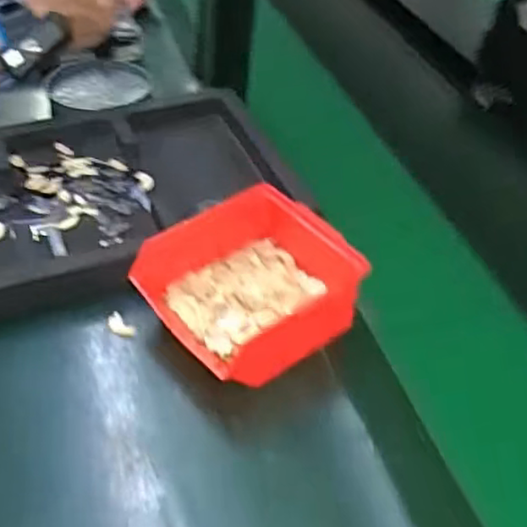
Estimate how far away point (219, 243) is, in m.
0.455
